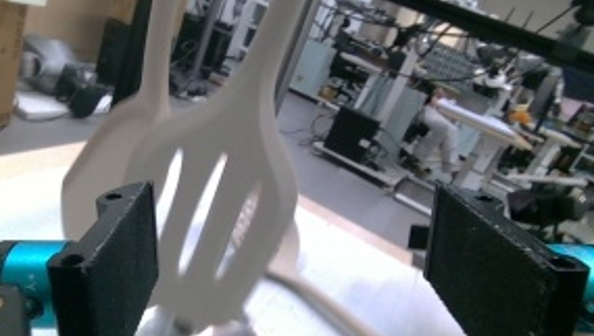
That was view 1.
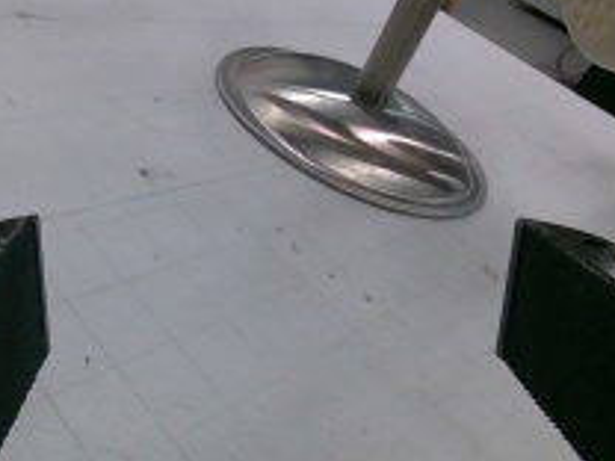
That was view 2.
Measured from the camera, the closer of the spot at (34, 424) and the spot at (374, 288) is the spot at (34, 424).
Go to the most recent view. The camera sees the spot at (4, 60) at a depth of 240 millimeters.
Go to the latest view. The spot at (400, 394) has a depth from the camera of 193 millimeters.
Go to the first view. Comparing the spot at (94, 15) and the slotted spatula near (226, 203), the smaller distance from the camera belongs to the slotted spatula near (226, 203).
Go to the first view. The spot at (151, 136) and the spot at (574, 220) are 351 millimeters apart.
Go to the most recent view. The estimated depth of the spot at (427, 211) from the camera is 292 millimeters.
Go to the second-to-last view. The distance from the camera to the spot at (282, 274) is 429 millimeters.
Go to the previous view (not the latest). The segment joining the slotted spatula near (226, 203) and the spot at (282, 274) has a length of 242 millimeters.
